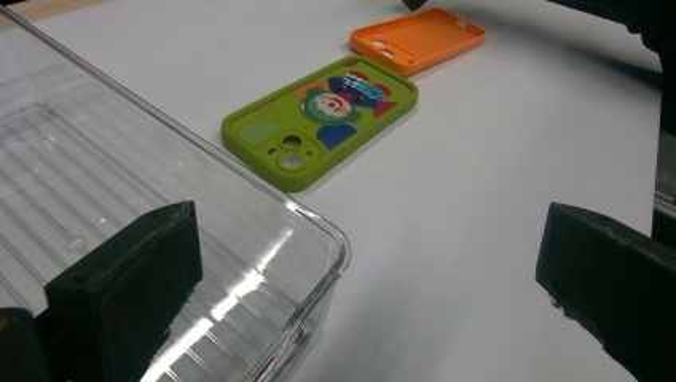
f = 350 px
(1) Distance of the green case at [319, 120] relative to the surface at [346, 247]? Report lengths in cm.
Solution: 15.1
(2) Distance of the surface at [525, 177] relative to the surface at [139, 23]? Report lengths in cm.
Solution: 36.1
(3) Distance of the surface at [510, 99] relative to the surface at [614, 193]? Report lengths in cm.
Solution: 11.5
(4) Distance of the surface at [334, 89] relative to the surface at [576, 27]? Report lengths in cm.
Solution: 37.8
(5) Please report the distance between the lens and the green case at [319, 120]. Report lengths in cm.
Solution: 24.5
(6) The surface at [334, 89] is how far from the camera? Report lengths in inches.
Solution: 10.6
